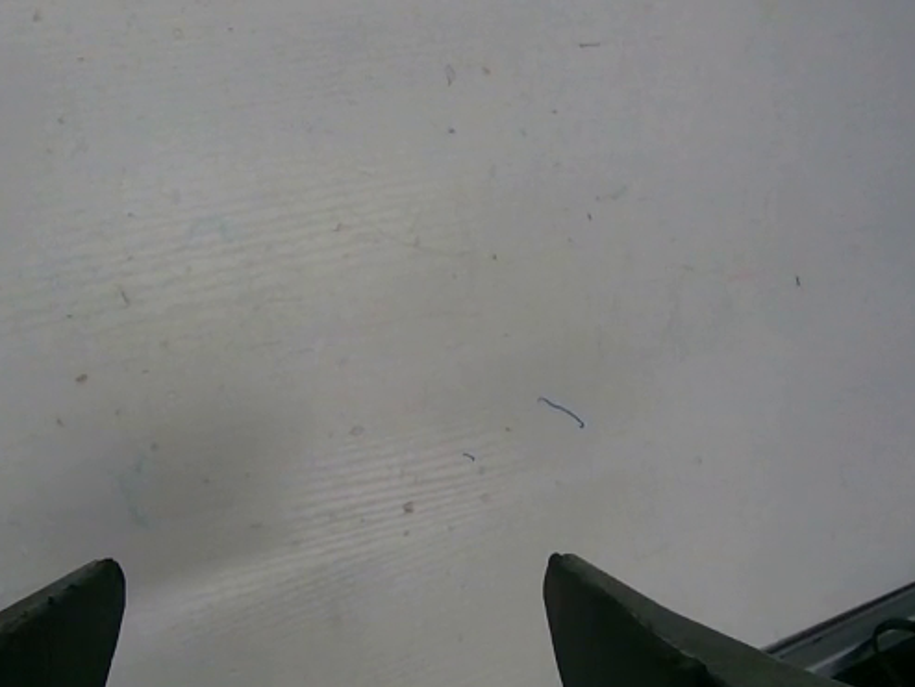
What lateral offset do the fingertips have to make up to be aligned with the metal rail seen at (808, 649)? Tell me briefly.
Measured left/right from the fingertips, the metal rail seen at (808, 649) sits 21.7 centimetres right.
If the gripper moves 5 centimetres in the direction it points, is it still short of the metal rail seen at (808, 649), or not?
Yep.
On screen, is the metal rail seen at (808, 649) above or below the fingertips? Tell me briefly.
The metal rail seen at (808, 649) appears below the fingertips in the image.
